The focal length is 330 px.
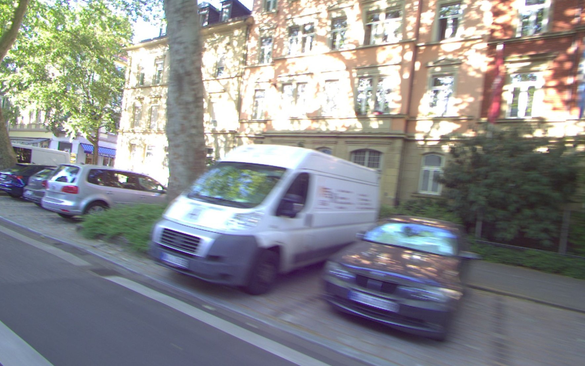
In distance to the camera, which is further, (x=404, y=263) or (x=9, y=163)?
(x=9, y=163)

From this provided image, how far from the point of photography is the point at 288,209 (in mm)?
5052

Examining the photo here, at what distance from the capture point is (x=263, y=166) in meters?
5.77

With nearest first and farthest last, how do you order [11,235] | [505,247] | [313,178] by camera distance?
1. [313,178]
2. [11,235]
3. [505,247]

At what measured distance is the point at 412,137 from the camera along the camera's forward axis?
15864 mm

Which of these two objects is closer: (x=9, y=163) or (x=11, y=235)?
(x=11, y=235)

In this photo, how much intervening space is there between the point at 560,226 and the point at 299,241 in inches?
428

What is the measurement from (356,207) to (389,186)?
28.8 feet

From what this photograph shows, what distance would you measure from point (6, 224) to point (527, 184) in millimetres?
14995

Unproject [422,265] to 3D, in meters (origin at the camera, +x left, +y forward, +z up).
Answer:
(-1.75, 4.28, -1.07)

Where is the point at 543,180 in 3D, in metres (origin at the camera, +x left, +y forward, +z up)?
(-7.73, 9.81, 0.09)

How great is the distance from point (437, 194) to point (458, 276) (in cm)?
1208

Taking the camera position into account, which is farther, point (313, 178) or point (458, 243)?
point (313, 178)

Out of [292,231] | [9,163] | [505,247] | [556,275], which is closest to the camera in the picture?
[292,231]

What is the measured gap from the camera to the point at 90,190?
921 centimetres

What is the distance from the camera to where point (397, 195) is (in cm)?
1587

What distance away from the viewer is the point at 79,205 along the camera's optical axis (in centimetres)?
902

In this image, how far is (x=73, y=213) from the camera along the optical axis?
8878 millimetres

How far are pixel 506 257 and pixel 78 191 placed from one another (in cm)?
1302

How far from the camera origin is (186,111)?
802 centimetres

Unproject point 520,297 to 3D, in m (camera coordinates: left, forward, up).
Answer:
(-4.78, 6.59, -2.31)

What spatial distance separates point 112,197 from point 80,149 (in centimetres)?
3513

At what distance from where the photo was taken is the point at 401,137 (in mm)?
15570
